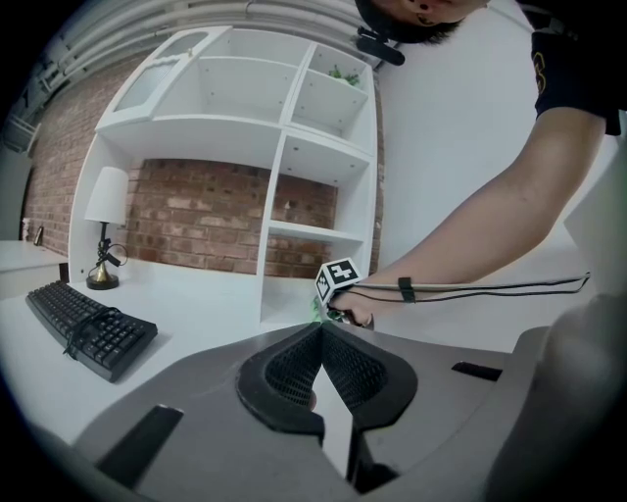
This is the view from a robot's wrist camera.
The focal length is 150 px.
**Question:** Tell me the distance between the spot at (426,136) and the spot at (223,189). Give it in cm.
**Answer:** 98.5

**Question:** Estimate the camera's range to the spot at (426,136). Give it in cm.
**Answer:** 52.1

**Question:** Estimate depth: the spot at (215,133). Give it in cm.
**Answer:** 31.3

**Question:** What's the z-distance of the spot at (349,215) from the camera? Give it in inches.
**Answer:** 19.4

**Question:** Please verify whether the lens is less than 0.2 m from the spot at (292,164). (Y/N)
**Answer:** N

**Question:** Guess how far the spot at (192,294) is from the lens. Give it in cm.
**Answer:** 44.3

